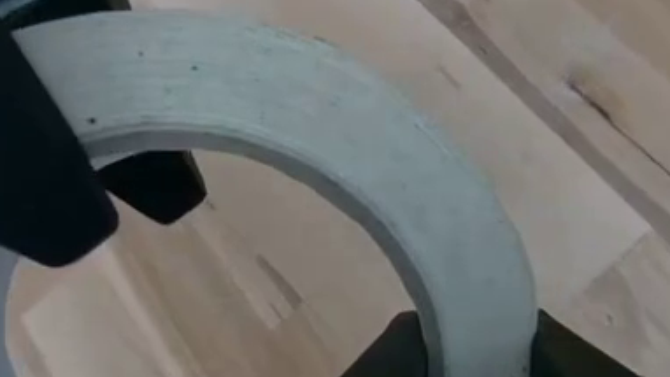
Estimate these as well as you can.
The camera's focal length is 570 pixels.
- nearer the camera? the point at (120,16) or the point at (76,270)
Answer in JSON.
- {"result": "point at (120,16)"}
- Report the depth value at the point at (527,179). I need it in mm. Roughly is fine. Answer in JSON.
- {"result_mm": 208}
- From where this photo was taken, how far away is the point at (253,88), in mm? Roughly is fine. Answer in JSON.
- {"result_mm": 82}
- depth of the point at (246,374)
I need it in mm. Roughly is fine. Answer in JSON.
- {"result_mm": 225}
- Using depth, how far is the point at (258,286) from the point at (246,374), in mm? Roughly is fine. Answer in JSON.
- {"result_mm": 35}
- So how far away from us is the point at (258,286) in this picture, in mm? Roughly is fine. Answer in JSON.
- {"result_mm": 233}
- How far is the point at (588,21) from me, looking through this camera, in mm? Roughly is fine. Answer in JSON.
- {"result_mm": 216}
